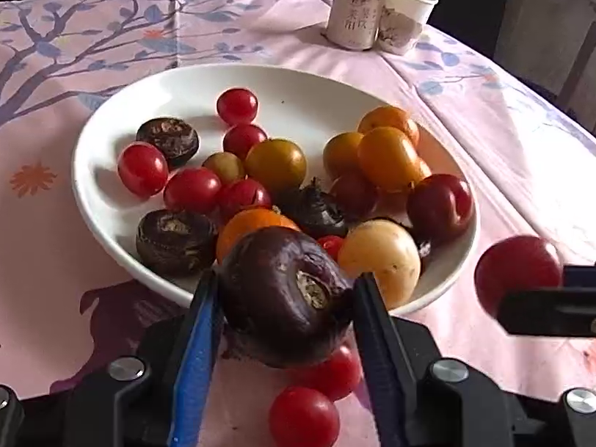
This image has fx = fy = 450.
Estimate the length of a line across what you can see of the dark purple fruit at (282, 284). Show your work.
True size ~ 3.8 cm
Endpoints: (272, 227), (298, 364)
Size in the image = sqrt((298 - 272)**2 + (364 - 227)**2) = 139 px
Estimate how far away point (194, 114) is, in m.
0.344
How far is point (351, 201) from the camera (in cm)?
27.0
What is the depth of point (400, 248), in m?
0.198
